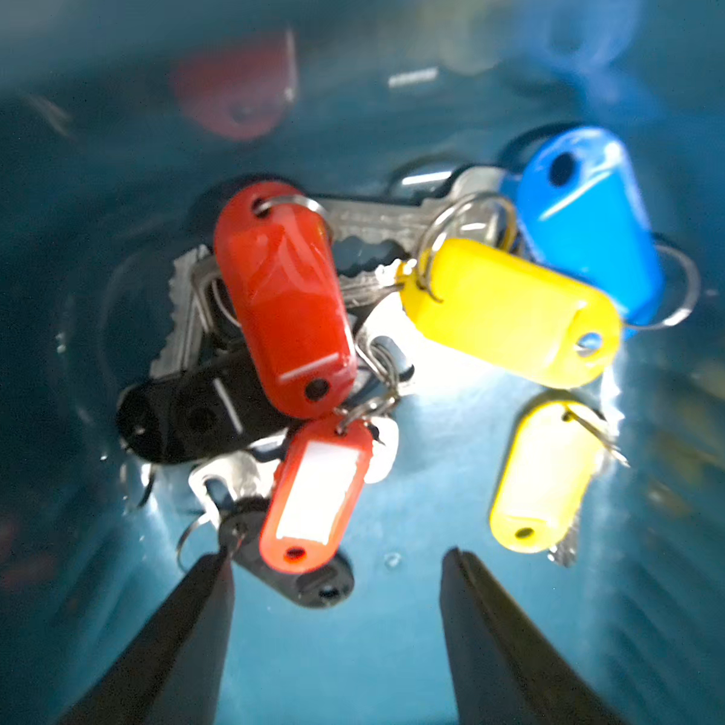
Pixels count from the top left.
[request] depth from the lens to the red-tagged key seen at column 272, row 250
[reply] 7.8 centimeters or so.
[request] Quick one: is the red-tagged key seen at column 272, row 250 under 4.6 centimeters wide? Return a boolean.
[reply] True
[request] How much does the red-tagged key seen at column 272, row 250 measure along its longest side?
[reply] My estimate is 4.7 centimeters.
